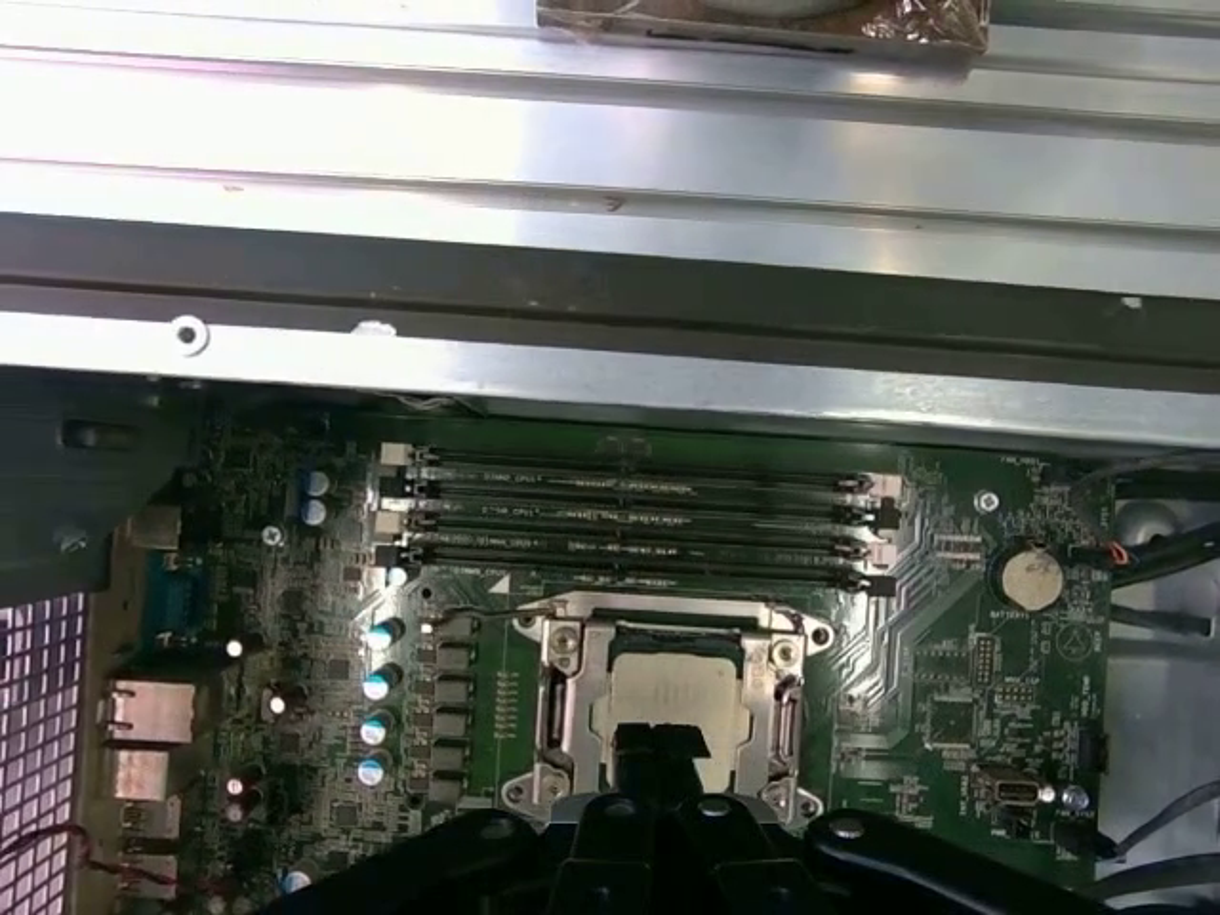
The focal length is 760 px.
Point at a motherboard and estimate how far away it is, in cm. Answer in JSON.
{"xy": [412, 610], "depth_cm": 24.4}
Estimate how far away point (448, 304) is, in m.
0.094
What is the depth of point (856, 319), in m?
0.095
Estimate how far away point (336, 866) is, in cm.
24.2
